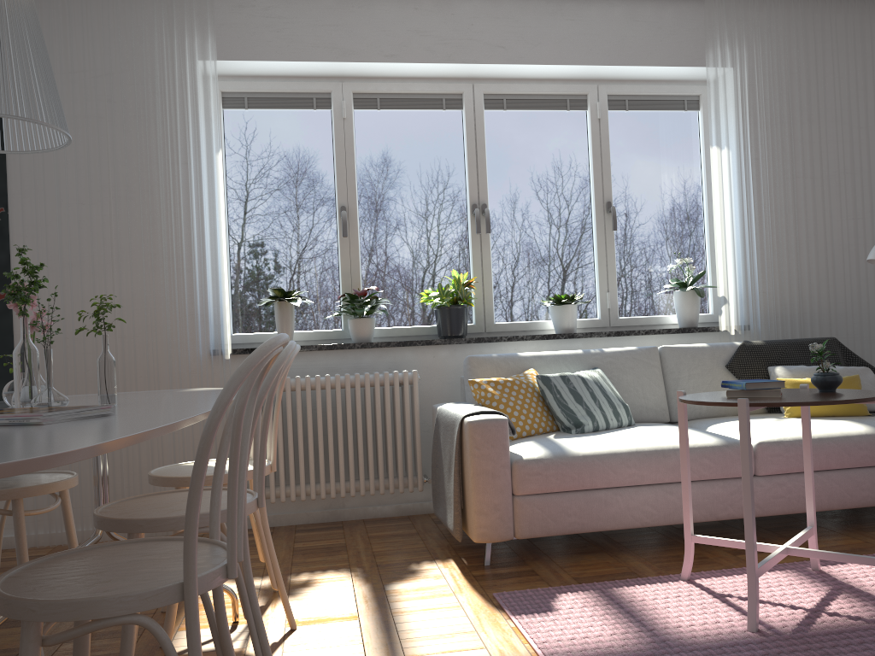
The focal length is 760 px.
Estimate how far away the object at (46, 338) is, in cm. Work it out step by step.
Endpoints: (56, 285), (60, 405)
Physical size ≈ 29.4 cm
Apparent size = √((60 − 56)² + (405 − 285)²) = 120 px
Distance from the camera = focal length × physical size / apparent size = 760 × 29.4 / 120 = 186.2 cm
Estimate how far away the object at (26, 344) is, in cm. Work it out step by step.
Endpoints: (36, 293), (8, 403)
Physical size ≈ 31.0 cm
Apparent size = √((36 − 8)² + (403 − 293)²) = 114 px
Distance from the camera = focal length × physical size / apparent size = 760 × 31.0 / 114 = 206.7 cm
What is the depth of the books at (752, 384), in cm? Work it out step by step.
Endpoints: (720, 385), (784, 383)
Physical size ≈ 21.2 cm
Apparent size = √((784 − 720)² + (385 − 383)²) = 64 px
Distance from the camera = focal length × physical size / apparent size = 760 × 21.2 / 64 = 251.8 cm
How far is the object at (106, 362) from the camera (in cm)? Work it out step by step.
Endpoints: (112, 294), (100, 404)
Physical size ≈ 29.2 cm
Apparent size = √((112 − 100)² + (404 − 294)²) = 111 px
Distance from the camera = focal length × physical size / apparent size = 760 × 29.2 / 111 = 199.9 cm
